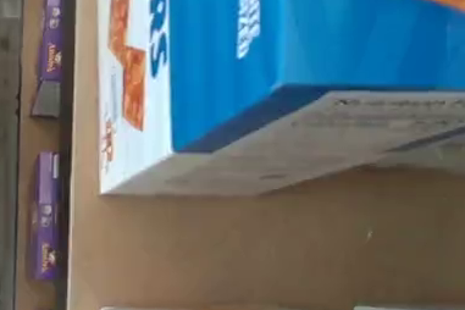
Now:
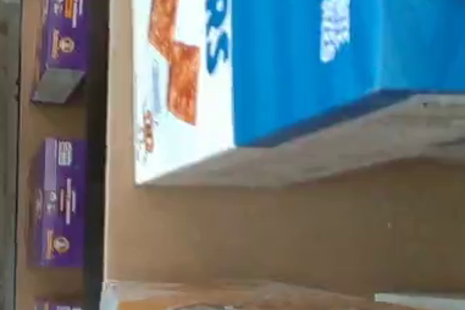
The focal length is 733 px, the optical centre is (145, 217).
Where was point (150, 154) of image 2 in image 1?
[110, 163]
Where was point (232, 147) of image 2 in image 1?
[171, 153]
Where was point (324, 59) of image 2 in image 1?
[239, 55]
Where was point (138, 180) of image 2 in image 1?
[102, 190]
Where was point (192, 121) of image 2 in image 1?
[140, 127]
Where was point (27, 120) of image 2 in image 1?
[26, 133]
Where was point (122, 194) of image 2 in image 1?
[88, 205]
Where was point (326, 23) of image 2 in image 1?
[242, 18]
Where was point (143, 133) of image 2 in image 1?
[105, 142]
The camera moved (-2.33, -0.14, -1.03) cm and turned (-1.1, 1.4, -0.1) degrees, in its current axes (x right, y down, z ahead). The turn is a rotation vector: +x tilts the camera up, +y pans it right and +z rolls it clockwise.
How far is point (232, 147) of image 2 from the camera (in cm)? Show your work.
Match in image 1: (171, 153)
Lens distortion: small
With the camera's turn undone = (171, 153) rotated by (1.1, -1.4, 0.1) degrees = (153, 139)
Parallax in x = 153 - 232 = -79 px
Pixels from centre = 153 - 145 = 8 px
Depth = (focal length · move right - pixels from centre · move ahead) / parallax = (733 · (-2.33) - 8 · (-1.03)) / (-79) = (-1707.89 - (-8.24)) / (-79) = -1699.65 / (-79) = 21.5 cm
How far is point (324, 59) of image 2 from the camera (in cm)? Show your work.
Match in image 1: (239, 55)
Lens distortion: small
With the camera's turn undone = (239, 55) rotated by (1.1, -1.4, 0.1) degrees = (222, 41)
Parallax in x = 222 - 324 = -102 px
Pixels from centre = 222 - 145 = 77 px
Depth = (focal length · move right - pixels from centre · move ahead) / parallax = (733 · (-2.33) - 77 · (-1.03)) / (-102) = (-1707.89 - (-79.31)) / (-102) = -1628.58 / (-102) = 16.0 cm
